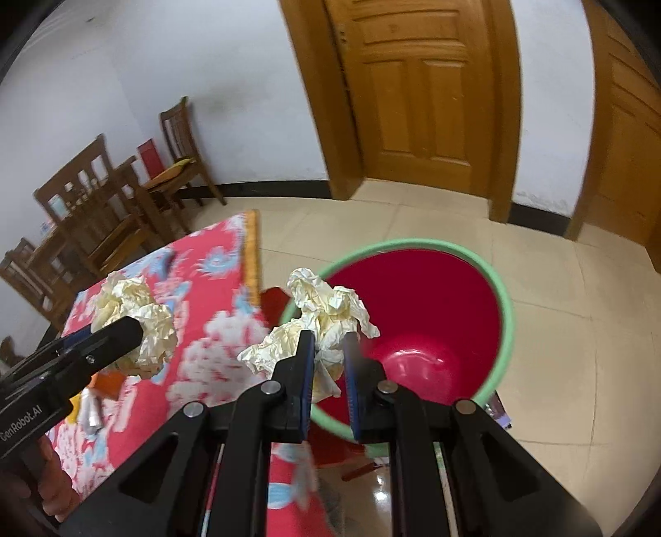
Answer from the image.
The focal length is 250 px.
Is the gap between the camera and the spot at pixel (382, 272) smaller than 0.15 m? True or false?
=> false
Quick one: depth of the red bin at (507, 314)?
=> 0.19 m
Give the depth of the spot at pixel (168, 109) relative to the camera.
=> 1.41 m
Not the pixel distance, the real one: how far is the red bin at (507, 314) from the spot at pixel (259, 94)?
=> 1.50 m
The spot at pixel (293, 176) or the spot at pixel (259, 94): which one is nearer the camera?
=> the spot at pixel (259, 94)
